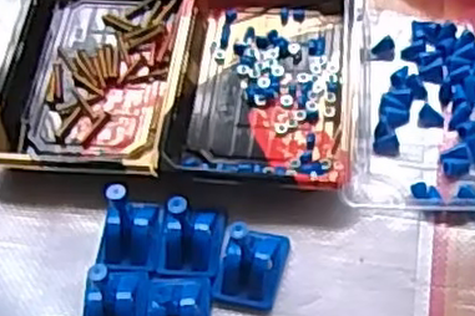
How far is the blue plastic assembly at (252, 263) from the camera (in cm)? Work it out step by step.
Edge pixels: (261, 231), (238, 310)
Actual span ≈ 4.3 cm
Apparent span = √((261 − 238)² + (310 − 231)²) = 82 px
Focal length ≈ 820 px
Depth = focal length × actual span / apparent span = 820 × 4.3 / 82 = 43.0 cm
